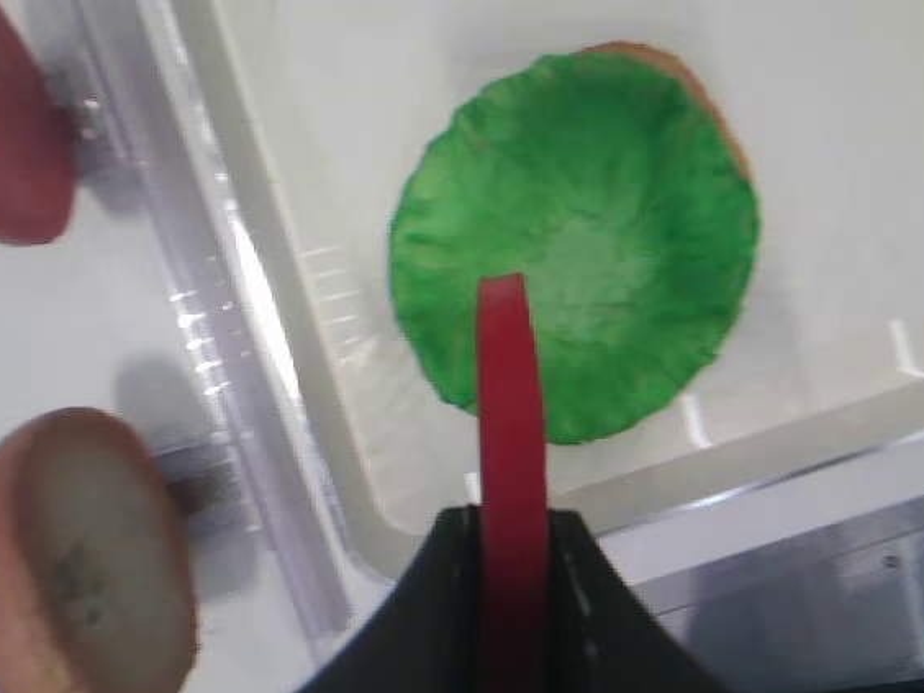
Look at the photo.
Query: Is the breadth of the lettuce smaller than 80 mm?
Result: nope
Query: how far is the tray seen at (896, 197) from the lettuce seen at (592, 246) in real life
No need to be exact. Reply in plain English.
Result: Looks like 112 mm.
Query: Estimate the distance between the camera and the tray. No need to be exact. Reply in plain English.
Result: Maybe 281 mm.
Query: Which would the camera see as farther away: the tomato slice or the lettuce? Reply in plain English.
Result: The lettuce is more distant.
